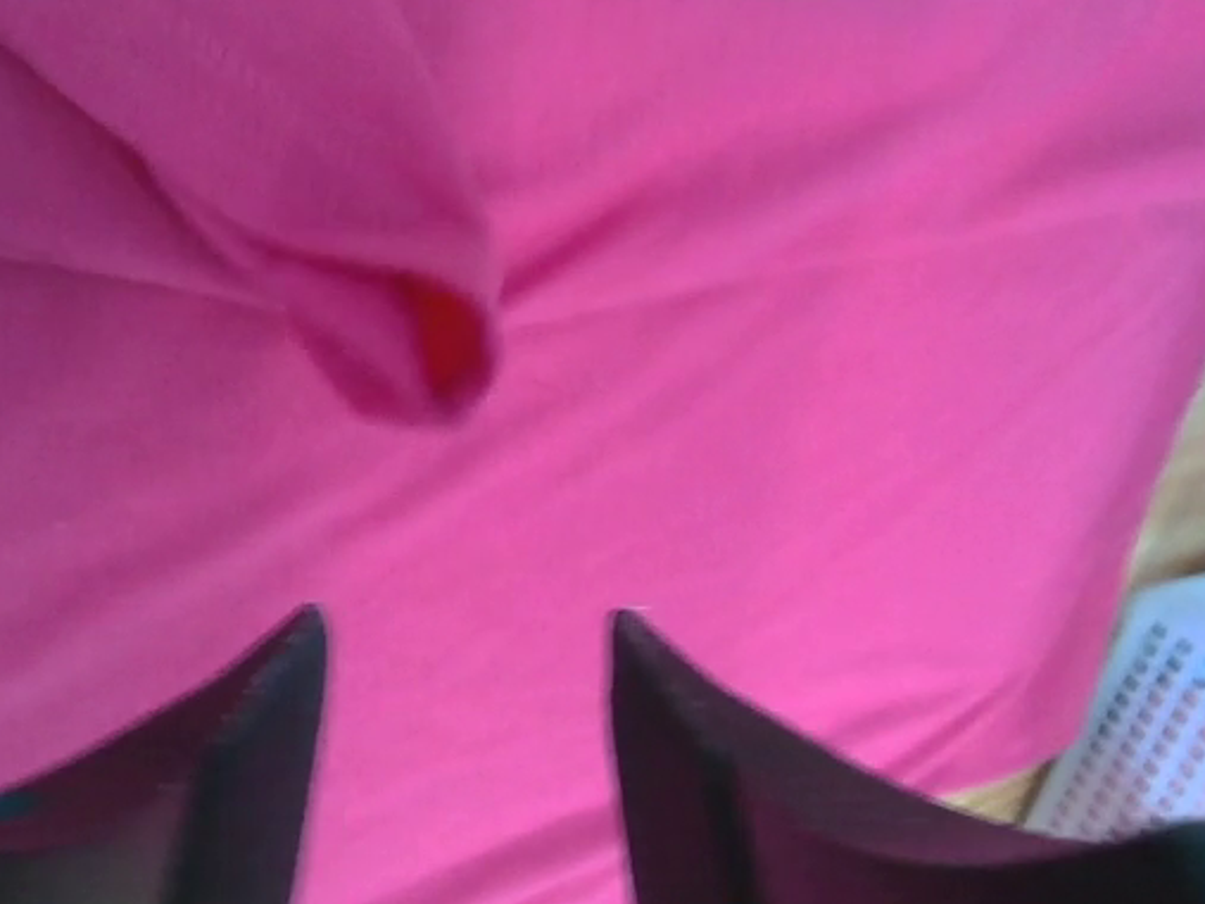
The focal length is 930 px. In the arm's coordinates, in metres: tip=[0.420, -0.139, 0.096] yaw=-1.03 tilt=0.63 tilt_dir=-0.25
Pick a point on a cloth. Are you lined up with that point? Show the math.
Cloth: pixel (823, 258)
Going straight down, the gripper lands at: (303, 463)
Error right in the image ≈ 0.156 m
Error up in the image ≈ 0.037 m
Image right, in the arm's axes = (cos(yaw), sin(yaw)) = (cos(-1.03), sin(-1.03)) = (0.515, -0.857)
Image up, in the arm's axes = (-sin(yaw), cos(yaw)) = (0.857, 0.515)
Move = error right * image right + error up * image up = 0.156 * (0.515, -0.857) + 0.037 * (0.857, 0.515) = (0.112, -0.115) m
New position = tip + move = (0.420, -0.139) + (0.112, -0.115) = (0.532, -0.254) m
Length of the move = sqrt(0.112^2 + (-0.115)^2) = 0.161 m
Lined up (within 0.02 m)? 0.161 >= 0.02, so no
